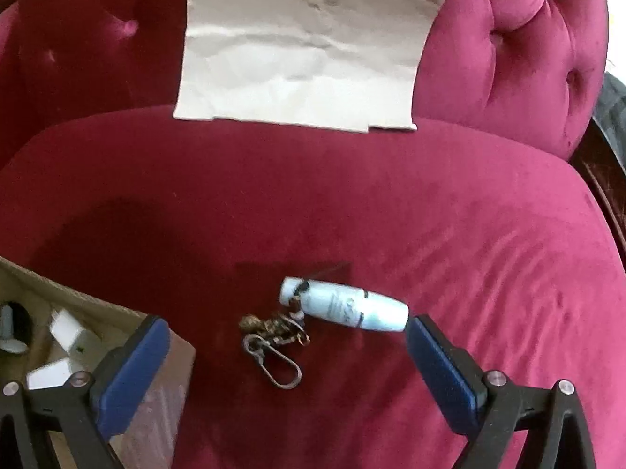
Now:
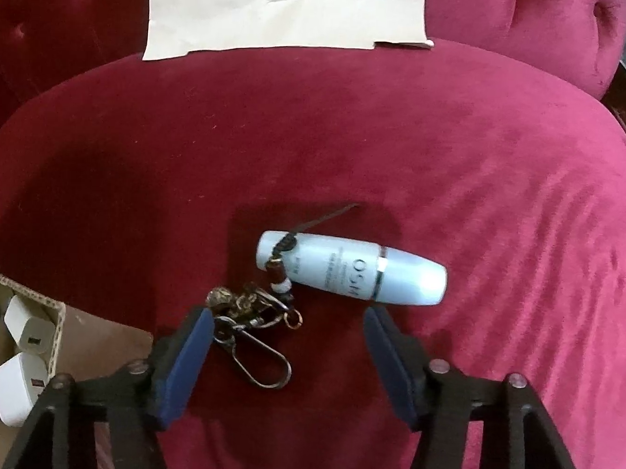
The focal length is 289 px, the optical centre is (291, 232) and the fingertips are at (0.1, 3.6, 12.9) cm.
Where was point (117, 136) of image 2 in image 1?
[150, 183]
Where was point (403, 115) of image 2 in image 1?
[388, 193]
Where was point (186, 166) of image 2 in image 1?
[215, 220]
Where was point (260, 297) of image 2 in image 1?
[282, 322]
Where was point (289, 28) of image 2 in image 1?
[300, 107]
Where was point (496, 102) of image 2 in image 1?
[464, 179]
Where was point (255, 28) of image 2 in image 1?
[273, 104]
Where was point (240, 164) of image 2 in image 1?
[259, 225]
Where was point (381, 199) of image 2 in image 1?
[366, 258]
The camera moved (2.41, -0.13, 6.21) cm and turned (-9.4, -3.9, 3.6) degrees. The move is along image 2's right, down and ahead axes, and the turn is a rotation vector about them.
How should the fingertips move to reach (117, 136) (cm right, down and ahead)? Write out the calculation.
In image 1: (150, 183)
Lens distortion: too large to triangulate
Depth: about 20.6 cm
Right of the camera: about -14.9 cm
Down from the camera: about -8.3 cm
From the fingertips = (right, down, depth) - fingertips = (-14.9, -8.3, 20.6) - (0.1, 3.6, 12.9) = (-15.0, -11.9, 7.7) cm
Would the fingertips close on that exact spot? no
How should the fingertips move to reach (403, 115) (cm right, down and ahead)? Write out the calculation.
In image 1: (388, 193)
Lens distortion: too large to triangulate
Depth: about 18.6 cm
Right of the camera: about 8.2 cm
Down from the camera: about -8.5 cm
From the fingertips = (right, down, depth) - fingertips = (8.2, -8.5, 18.6) - (0.1, 3.6, 12.9) = (8.1, -12.1, 5.7) cm
Would the fingertips close on that exact spot? no
